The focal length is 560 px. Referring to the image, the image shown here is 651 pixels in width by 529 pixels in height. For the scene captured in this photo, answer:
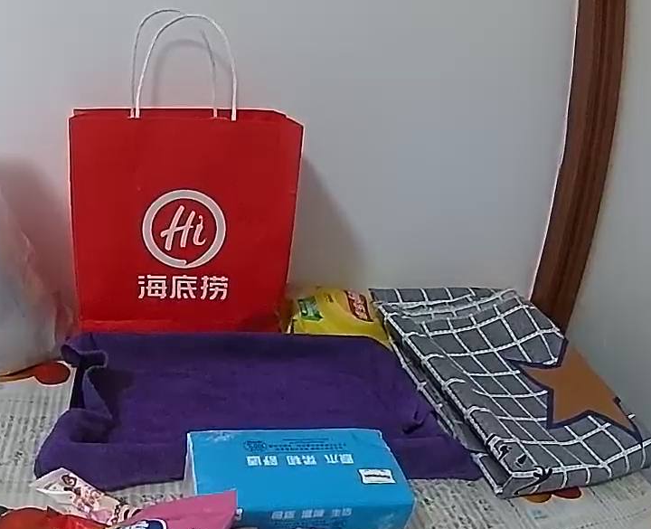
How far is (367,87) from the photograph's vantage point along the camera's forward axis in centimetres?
67.6

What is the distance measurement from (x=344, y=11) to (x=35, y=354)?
1.757ft

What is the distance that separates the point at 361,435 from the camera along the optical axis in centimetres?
41.4

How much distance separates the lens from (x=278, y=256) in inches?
23.10

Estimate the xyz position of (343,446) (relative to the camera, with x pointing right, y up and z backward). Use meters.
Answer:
(0.015, -0.131, -0.392)

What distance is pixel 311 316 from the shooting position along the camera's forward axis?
65.4 cm

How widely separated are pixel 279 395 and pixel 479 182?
434 millimetres

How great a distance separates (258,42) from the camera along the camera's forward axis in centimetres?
61.4

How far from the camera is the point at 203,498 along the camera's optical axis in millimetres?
277

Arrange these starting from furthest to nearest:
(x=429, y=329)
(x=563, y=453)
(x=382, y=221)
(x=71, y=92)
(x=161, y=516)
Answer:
(x=382, y=221)
(x=429, y=329)
(x=71, y=92)
(x=563, y=453)
(x=161, y=516)

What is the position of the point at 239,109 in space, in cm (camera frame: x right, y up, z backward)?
(-9.2, 18.4, -63.4)

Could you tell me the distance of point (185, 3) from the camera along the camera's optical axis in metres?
0.57

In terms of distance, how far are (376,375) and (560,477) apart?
0.22m

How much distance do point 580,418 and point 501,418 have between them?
0.13m

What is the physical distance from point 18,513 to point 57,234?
1.197ft

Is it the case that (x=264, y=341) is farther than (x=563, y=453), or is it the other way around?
(x=264, y=341)

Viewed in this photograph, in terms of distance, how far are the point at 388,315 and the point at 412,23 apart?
1.224 ft

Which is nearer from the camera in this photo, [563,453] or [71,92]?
[563,453]

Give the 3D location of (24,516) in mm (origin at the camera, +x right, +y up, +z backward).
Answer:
(-217, -179, -330)

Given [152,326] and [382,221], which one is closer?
[152,326]

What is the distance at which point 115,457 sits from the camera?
0.37m

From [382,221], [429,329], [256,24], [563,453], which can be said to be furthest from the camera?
[382,221]

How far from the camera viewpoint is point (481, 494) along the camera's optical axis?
1.505ft
